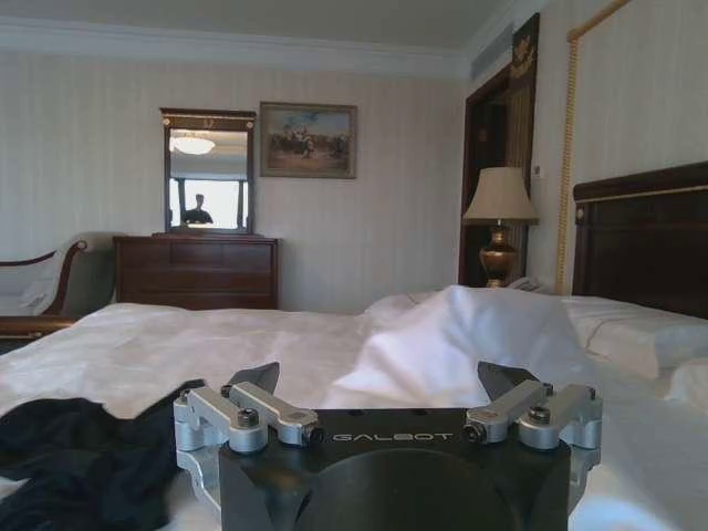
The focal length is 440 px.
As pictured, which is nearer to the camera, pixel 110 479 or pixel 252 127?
pixel 110 479

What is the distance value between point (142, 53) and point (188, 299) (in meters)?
2.012

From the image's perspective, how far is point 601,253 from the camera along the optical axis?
1951mm

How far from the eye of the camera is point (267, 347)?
1165mm

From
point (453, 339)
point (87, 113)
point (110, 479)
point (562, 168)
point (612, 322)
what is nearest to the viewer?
point (453, 339)

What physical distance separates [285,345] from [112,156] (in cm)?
310.9

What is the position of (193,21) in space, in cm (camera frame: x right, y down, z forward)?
(-123.0, -189.2, 326.0)

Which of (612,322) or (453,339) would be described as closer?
(453,339)

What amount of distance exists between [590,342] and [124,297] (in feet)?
9.784

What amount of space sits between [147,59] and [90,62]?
1.430ft

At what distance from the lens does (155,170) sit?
3.519 m

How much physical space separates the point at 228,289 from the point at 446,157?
2.141 meters

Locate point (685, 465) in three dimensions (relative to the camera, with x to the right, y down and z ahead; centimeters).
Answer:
(53.5, 31.4, 70.3)

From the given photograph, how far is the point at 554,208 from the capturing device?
2385 millimetres

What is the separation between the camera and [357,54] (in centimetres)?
362.7

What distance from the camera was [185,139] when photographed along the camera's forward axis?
3.484 m

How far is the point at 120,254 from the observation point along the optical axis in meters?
3.086

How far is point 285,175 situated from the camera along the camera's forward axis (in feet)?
11.952

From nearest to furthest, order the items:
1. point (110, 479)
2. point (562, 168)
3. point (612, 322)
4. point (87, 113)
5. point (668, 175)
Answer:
point (110, 479)
point (612, 322)
point (668, 175)
point (562, 168)
point (87, 113)

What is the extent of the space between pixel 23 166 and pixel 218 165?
1504mm

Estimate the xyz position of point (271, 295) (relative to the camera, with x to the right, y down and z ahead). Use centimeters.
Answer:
(-62.7, 17.7, 324.1)

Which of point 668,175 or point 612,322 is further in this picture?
point 668,175

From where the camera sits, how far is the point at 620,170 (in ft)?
6.217
